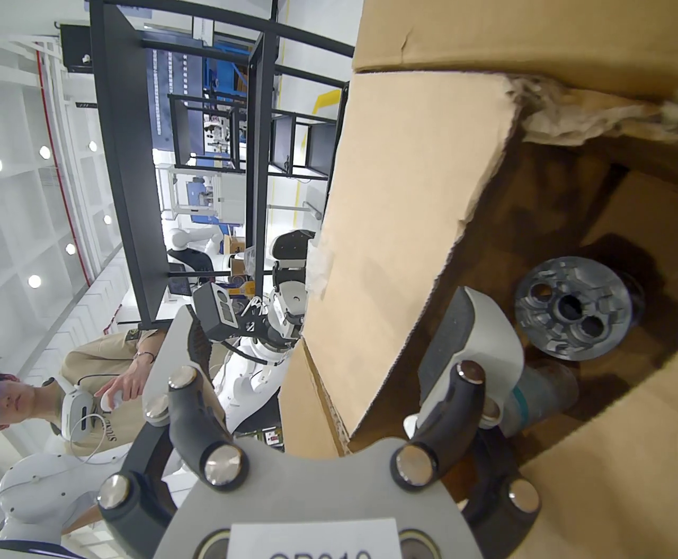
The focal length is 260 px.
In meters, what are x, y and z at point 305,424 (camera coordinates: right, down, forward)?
(-0.019, 0.136, 0.241)

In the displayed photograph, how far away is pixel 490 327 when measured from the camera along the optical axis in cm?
7.9

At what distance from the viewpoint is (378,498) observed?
0.168 ft

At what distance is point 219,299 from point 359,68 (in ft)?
0.870

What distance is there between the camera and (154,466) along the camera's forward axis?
7.0 cm

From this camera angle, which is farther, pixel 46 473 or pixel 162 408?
pixel 46 473

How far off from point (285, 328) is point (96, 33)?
0.658 metres

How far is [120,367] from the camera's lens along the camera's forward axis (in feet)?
2.782

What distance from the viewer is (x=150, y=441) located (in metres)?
0.073

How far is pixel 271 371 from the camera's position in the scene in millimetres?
402

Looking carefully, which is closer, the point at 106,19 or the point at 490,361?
the point at 490,361

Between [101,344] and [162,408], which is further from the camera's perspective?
[101,344]

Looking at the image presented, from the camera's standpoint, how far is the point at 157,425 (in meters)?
0.076

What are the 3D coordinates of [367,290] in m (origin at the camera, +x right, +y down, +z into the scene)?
(0.026, 0.008, 0.162)

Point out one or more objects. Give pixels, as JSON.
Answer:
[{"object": "teal band", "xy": [521, 405]}]

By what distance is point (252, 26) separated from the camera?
51.5 cm

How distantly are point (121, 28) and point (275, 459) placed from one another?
0.850 m
